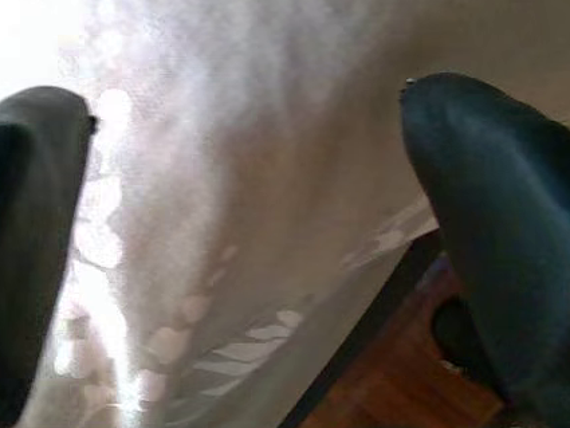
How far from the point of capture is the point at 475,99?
0.082 metres

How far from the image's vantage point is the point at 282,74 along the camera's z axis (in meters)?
0.114

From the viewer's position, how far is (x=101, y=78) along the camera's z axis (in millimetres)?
121

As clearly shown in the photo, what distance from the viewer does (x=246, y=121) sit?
11.5 centimetres

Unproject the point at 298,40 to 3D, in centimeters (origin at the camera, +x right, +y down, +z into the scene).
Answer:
(0.3, -3.7, 11.3)

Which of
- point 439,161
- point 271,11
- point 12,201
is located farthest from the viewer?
point 271,11

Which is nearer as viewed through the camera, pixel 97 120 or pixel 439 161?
pixel 439 161

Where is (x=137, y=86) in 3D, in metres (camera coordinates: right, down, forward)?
(-0.034, -0.029, 0.120)

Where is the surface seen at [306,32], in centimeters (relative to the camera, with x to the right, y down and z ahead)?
(0.4, -3.9, 11.3)

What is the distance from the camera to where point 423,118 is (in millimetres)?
96

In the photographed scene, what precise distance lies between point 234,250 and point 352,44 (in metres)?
0.057

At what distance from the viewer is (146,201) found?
4.97 inches

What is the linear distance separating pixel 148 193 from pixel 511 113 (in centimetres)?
8.2

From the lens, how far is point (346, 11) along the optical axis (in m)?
0.114

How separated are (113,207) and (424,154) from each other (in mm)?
75

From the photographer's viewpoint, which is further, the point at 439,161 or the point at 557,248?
the point at 439,161

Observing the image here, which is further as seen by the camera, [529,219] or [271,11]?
[271,11]

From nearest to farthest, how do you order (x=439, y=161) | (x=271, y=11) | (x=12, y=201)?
1. (x=12, y=201)
2. (x=439, y=161)
3. (x=271, y=11)

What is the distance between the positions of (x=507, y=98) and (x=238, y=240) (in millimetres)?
73

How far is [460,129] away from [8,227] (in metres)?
0.063

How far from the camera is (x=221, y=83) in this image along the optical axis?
0.377ft

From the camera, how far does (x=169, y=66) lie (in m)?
0.119

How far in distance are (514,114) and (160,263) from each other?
0.089 m
